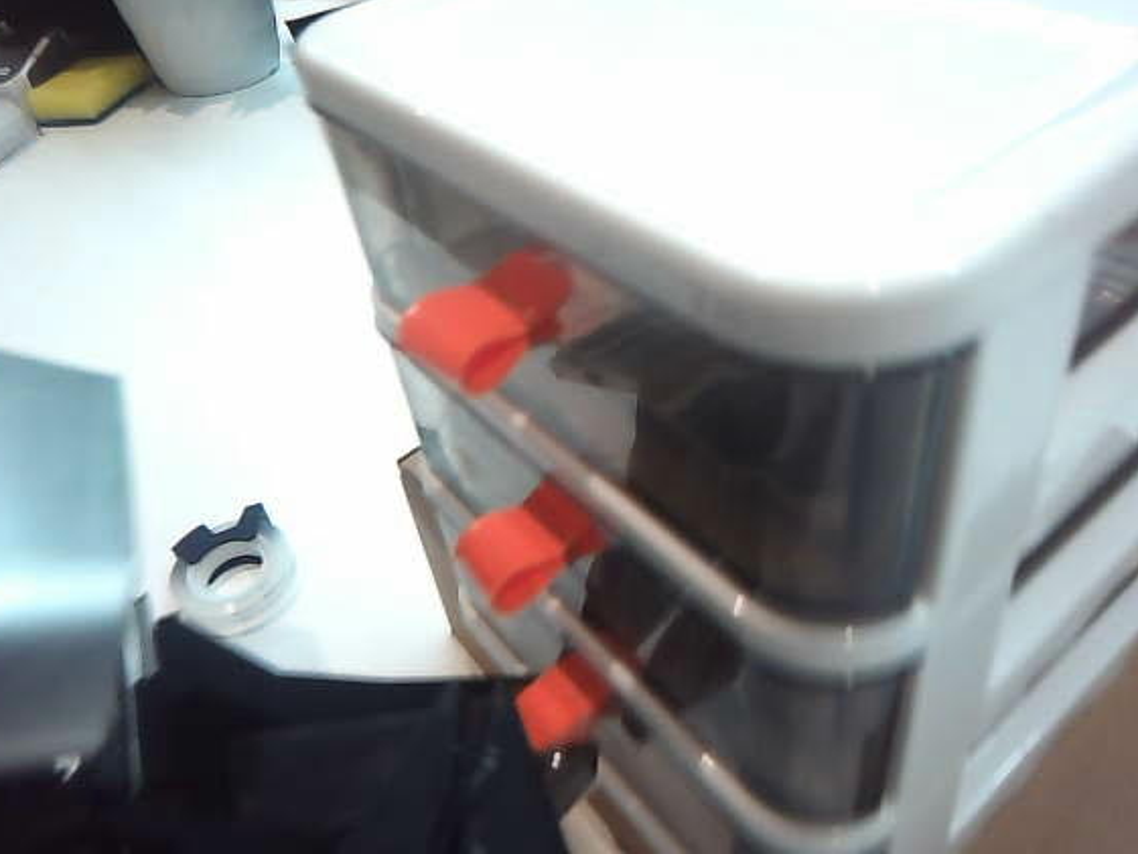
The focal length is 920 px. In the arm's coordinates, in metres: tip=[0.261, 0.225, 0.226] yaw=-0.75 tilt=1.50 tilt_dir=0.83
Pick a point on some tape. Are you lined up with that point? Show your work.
Tape: at (234, 568)
Going straight down, the gripper lands: below the image
Gap right in the image ≈ -0.159 m
Gap up in the image ≈ 0.213 m
Image right, in the arm's axes = (cos(yaw), sin(yaw)) = (cos(-0.75), sin(-0.75)) = (0.732, -0.682)
Image up, in the arm's axes = (-sin(yaw), cos(yaw)) = (0.682, 0.732)
Move = gap right · image right + gap up · image up = -0.159 · (0.732, -0.682) + 0.213 · (0.682, 0.732) = (0.029, 0.264) m
Target = tip + move = (0.261, 0.225) + (0.029, 0.264) = (0.290, 0.489) m
Length of the move = √(0.029² + 0.264²) = 0.266 m
Lined up (within 0.02 m)? 0.266 ≥ 0.02, so no
